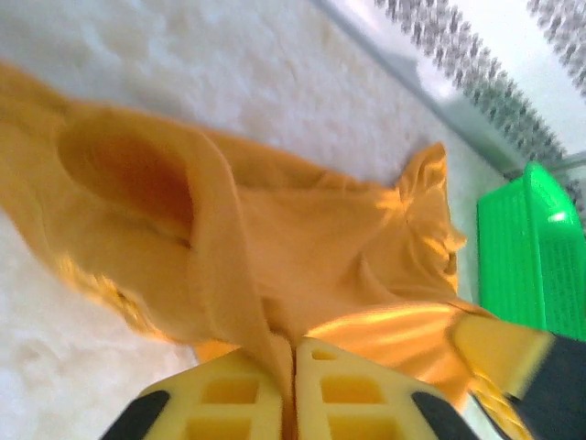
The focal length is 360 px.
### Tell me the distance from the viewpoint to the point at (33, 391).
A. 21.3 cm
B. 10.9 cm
A

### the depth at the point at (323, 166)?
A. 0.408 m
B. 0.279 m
A

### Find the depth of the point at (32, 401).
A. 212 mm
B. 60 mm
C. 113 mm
A

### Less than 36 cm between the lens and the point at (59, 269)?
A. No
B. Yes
B

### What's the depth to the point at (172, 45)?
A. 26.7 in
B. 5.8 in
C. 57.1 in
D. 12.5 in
D

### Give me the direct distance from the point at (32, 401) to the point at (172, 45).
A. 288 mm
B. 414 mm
A

